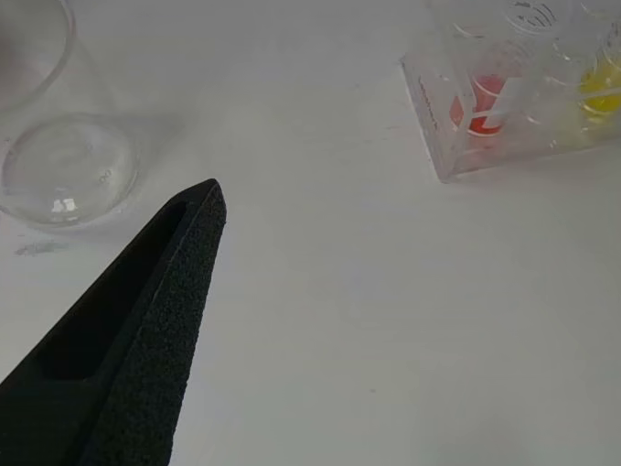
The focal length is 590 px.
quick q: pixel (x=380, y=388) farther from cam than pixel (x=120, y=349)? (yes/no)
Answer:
Yes.
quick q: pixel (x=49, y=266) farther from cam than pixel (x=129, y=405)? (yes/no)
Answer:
Yes.
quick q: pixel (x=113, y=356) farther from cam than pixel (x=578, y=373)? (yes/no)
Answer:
No.
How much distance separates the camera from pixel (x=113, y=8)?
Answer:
~38.8 cm.
